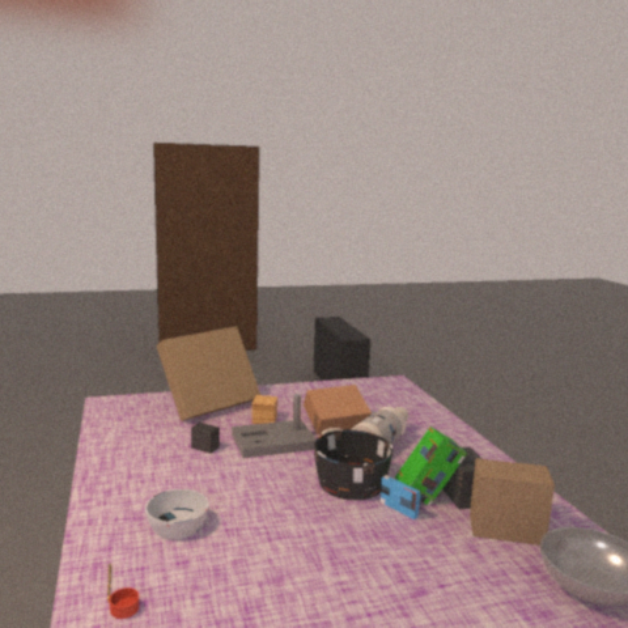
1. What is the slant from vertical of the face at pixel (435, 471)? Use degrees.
0
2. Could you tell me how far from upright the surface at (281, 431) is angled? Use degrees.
90
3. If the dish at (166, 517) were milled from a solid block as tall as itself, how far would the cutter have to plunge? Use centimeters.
2.5
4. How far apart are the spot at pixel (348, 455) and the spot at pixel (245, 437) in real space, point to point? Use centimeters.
18.2
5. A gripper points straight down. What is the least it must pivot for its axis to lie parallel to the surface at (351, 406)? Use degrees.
66
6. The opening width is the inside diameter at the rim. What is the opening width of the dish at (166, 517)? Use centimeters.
7.5
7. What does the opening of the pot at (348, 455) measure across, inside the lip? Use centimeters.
10.9
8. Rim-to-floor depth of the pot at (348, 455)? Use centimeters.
5.4
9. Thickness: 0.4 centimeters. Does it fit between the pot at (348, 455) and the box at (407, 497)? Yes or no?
Yes
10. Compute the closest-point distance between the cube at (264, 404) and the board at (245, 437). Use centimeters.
2.1
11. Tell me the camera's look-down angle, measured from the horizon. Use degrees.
14
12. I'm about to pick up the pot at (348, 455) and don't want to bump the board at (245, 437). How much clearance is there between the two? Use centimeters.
6.4
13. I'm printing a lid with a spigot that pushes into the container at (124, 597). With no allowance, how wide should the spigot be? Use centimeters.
2.7
